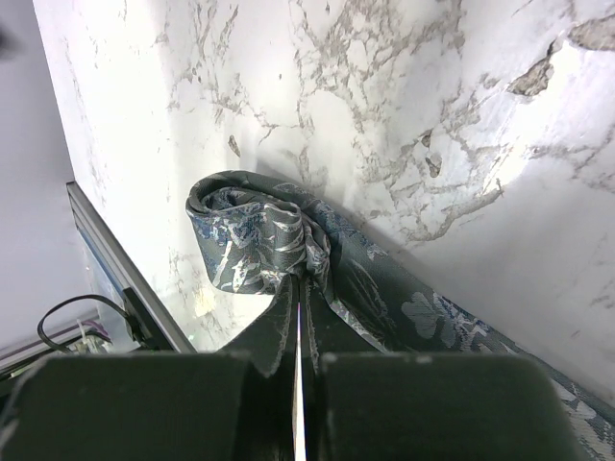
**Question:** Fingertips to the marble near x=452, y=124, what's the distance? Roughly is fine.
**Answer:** About 8 cm.

